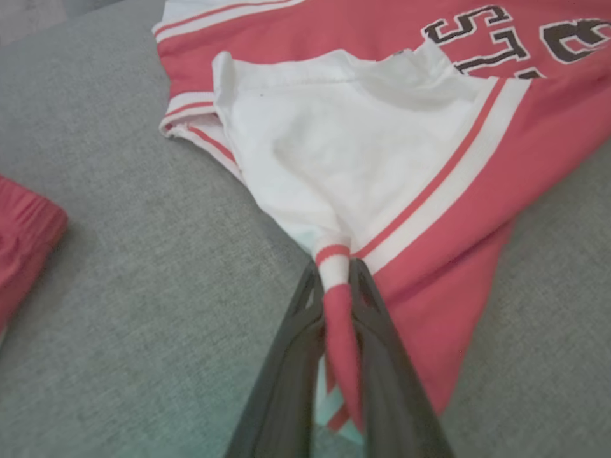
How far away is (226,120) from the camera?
142 millimetres

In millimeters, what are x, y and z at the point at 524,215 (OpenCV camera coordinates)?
(99, -6, 132)

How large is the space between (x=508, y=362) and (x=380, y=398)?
3.15 inches

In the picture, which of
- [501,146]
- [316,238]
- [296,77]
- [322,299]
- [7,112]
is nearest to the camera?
[322,299]

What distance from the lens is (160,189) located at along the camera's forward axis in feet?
0.462

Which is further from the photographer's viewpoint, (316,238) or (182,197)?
(182,197)

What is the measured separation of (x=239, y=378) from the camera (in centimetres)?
10.7

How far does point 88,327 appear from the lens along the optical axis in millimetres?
116

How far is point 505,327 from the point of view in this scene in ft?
0.369

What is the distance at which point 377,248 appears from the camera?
116mm

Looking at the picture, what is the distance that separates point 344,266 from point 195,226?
6.8 centimetres

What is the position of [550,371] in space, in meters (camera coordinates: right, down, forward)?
(0.094, 0.055, 0.106)

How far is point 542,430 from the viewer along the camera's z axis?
99mm

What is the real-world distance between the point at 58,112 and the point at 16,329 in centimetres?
11.6

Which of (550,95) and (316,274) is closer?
(316,274)

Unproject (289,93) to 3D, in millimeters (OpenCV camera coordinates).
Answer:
(-7, -63, 148)

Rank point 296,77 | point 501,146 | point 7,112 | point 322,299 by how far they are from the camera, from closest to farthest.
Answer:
point 322,299 → point 501,146 → point 296,77 → point 7,112

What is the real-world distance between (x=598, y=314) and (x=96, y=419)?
0.193 metres

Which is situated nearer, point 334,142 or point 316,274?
point 316,274

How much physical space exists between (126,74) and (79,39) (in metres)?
0.069

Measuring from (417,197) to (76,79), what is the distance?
0.199m

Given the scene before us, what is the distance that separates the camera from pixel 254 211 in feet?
0.437

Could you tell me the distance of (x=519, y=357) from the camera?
4.26 inches
